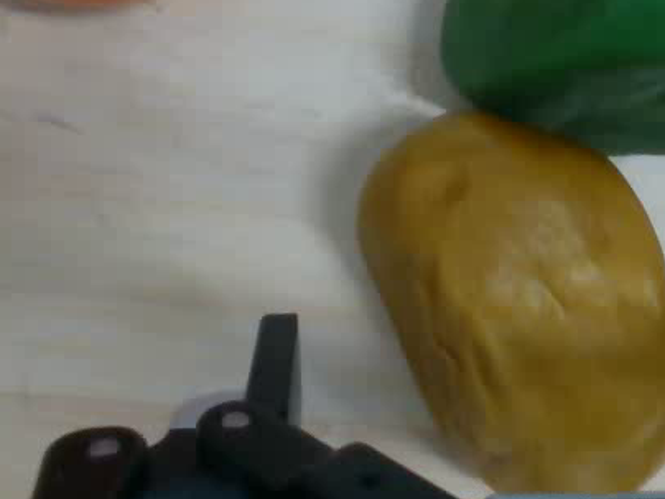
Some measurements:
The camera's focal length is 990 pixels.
Please report the distance between the lens and point (422, 91). Roughly is fine.
Approximately 244 millimetres.
Which object has the greater depth, point (321, 264) or the brownish-yellow potato located at (527, 293)?
Point (321, 264) is deeper.
Where along the depth axis is point (567, 453), counting from the camera? Roughly is fine.
About 200 millimetres.
Tell me the depth offset from point (458, 331) to point (234, 129). Roughly is fine.
It's 40 millimetres deeper.
How far into the scene is point (575, 366), counting from the camera? Roughly is fine.
Somewhere near 199 millimetres.
From this vantage point, how far off is point (514, 122)? Roughly is fine.
Its depth is about 223 millimetres.
